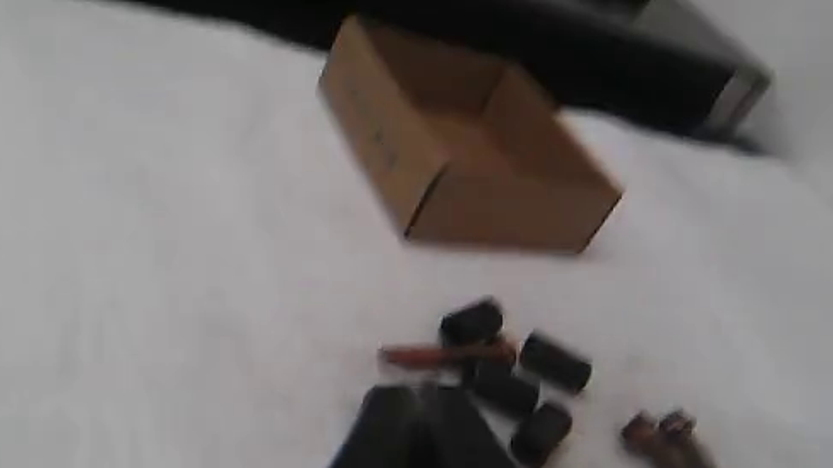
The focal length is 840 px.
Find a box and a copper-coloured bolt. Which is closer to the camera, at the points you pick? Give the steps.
Box: at (462, 143), depth ≈ 59.1 cm
Copper-coloured bolt: at (677, 424), depth ≈ 39.8 cm
Comparison: 39.8 < 59.1
Answer: copper-coloured bolt
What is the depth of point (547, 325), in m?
0.456
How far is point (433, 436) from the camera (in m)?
0.100
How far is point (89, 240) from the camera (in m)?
0.355
